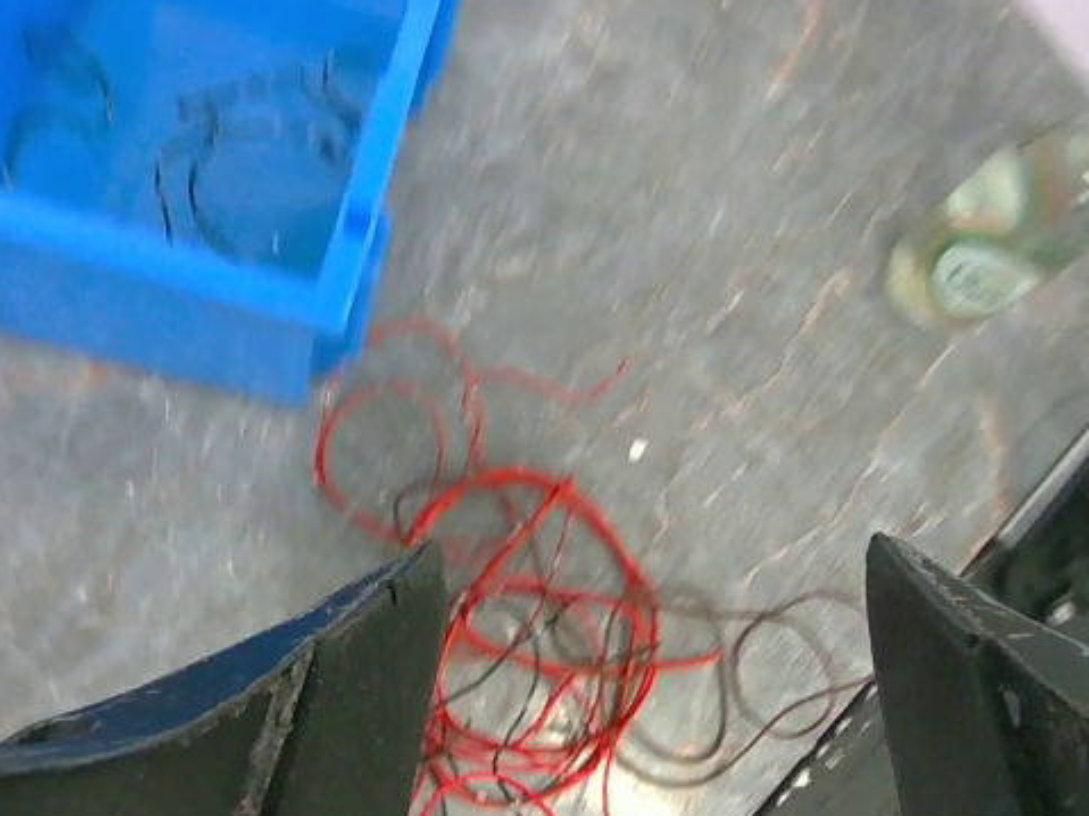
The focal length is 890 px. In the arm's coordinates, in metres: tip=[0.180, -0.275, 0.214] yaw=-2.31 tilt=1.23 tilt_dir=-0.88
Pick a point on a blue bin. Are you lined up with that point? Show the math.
Blue bin: pixel (176, 89)
Where the gripper would land if it went straight down: (454, 675)
Error right in the image ≈ -0.132 m
Error up in the image ≈ 0.232 m
Image right, in the arm's axes = (cos(yaw), sin(yaw)) = (cos(-2.31), sin(-2.31)) = (-0.674, -0.739)
Image up, in the arm's axes = (-sin(yaw), cos(yaw)) = (0.739, -0.674)
Move = error right × image right + error up × image up = -0.132 × (-0.674, -0.739) + 0.232 × (0.739, -0.674) = (0.260, -0.059) m
Goal = tip + move = (0.180, -0.275) + (0.260, -0.059) = (0.440, -0.334) m
Length of the move = √(0.260² + (-0.059)²) = 0.267 m
Lined up (within 0.02 m)? 0.267 ≥ 0.02, so no
